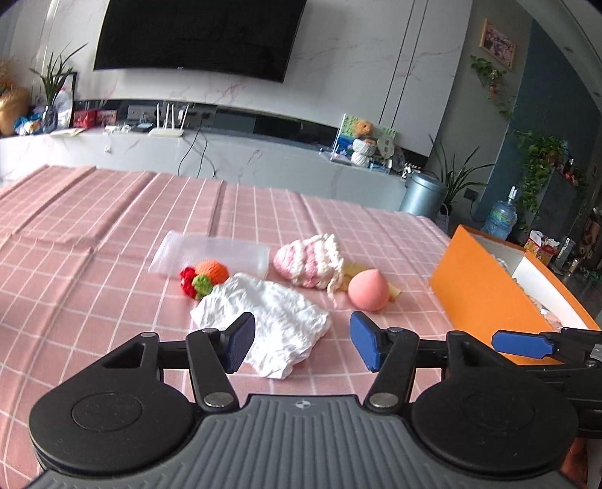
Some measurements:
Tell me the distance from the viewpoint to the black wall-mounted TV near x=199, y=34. 1127 mm
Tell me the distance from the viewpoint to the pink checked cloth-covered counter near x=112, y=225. 362 mm
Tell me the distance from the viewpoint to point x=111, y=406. 49 mm
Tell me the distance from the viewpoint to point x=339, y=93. 1559 mm
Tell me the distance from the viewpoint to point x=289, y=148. 1587 mm
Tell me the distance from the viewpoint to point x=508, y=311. 264 mm
